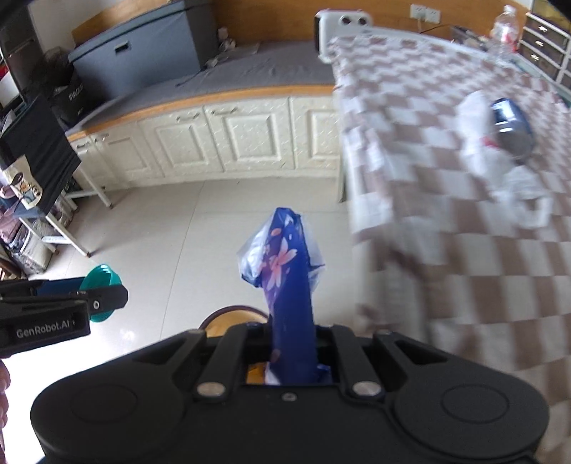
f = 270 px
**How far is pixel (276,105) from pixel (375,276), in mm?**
904

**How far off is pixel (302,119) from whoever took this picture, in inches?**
36.8

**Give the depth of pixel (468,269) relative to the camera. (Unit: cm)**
16.8

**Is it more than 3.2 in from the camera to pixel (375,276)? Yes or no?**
Yes.

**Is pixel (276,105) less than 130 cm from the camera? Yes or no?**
Yes.

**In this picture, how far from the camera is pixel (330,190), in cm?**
117.0

